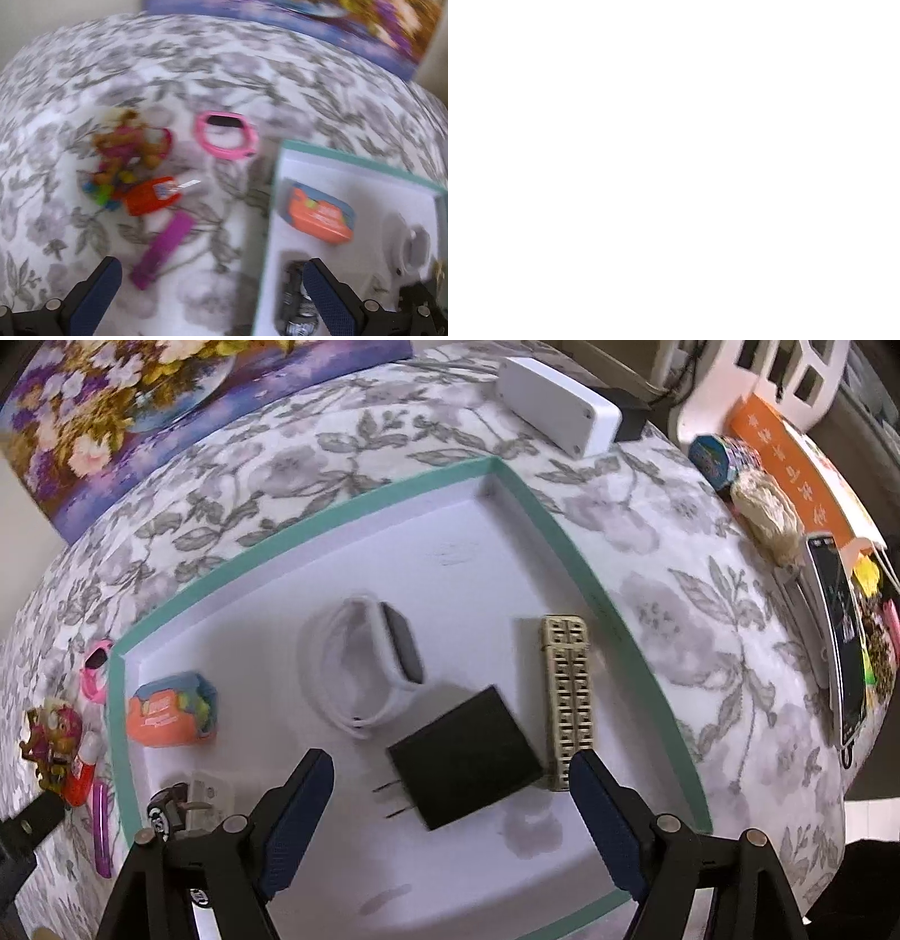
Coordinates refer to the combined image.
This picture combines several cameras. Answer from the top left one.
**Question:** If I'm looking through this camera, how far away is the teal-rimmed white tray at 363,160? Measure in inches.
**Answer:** I'd say 7.2 in.

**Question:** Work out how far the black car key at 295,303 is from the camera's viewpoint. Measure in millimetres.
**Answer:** About 146 mm from the camera.

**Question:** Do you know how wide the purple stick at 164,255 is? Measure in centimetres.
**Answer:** That'd be about 2.0 cm.

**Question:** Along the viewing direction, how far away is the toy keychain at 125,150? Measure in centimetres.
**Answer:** Maybe 16.9 cm.

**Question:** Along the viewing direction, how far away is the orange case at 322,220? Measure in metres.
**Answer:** Maybe 0.169 m.

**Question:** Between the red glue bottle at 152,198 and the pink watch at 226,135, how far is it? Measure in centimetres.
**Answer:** Roughly 10.3 cm in a straight line.

